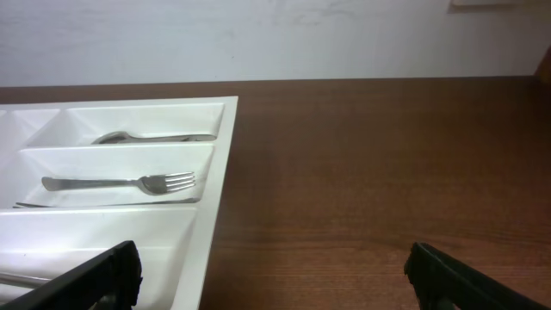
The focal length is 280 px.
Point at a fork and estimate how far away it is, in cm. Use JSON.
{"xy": [159, 184], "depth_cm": 34.1}
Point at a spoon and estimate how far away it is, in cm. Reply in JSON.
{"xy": [117, 137], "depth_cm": 42.6}
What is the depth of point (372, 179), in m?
0.35
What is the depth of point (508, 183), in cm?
33.6
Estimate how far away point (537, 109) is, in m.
0.48
